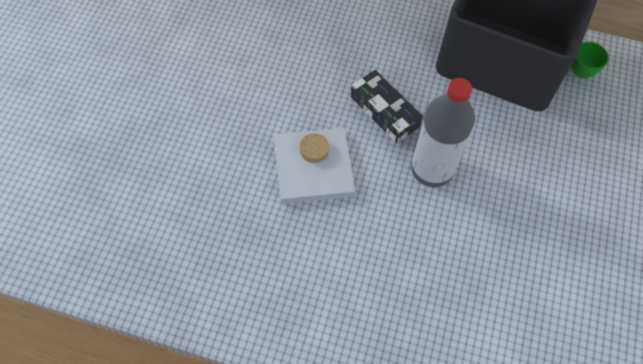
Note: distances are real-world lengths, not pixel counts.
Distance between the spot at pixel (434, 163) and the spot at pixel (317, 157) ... 17.8 cm
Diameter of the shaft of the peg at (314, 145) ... 4.5 cm
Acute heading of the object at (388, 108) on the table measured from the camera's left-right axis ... 51 deg
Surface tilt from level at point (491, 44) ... 90 deg
